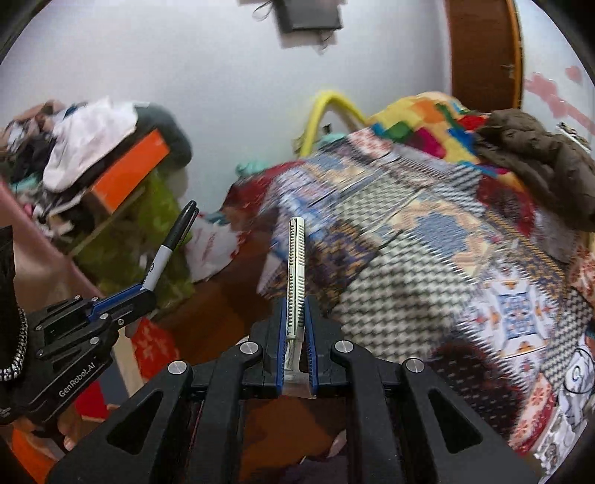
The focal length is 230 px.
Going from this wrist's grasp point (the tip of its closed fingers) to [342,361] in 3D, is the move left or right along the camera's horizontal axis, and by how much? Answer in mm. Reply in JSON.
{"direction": "right", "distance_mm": 17}

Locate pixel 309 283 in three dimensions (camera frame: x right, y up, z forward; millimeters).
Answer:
(42, -78, 484)

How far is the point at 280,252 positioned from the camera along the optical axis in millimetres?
489

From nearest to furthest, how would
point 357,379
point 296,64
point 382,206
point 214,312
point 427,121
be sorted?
point 357,379, point 382,206, point 427,121, point 214,312, point 296,64

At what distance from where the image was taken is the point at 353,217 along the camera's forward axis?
47.3 cm

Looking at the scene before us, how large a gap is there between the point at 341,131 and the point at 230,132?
81.2 centimetres

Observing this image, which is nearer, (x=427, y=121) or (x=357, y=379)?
(x=357, y=379)

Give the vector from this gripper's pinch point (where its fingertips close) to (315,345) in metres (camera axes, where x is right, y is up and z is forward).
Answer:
(0.008, 0.000, -0.049)

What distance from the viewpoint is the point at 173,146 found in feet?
2.616

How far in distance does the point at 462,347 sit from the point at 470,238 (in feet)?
0.746

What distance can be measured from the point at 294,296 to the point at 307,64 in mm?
1418

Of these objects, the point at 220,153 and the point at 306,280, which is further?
the point at 220,153

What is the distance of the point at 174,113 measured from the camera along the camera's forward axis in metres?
0.848

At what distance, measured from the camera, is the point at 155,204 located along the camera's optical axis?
2.050 ft

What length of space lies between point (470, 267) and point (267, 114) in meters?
1.191

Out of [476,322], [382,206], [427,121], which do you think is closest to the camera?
[476,322]

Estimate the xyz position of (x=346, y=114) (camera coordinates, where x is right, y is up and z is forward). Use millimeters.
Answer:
(394, 922, 1381)

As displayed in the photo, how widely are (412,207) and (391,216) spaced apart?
66mm

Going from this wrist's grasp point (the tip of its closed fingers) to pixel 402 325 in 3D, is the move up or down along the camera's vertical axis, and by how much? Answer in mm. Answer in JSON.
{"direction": "down", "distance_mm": 98}

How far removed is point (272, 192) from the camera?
53.9 cm

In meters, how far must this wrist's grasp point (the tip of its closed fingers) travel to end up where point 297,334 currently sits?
0.019

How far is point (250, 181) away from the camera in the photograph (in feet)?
1.992

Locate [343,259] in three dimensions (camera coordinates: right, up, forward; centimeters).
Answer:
(10.0, -2.5, 42.4)

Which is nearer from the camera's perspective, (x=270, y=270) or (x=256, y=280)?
(x=270, y=270)

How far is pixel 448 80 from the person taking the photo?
5.616 feet

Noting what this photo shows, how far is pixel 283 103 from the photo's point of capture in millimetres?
1121

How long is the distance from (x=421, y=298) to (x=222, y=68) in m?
1.207
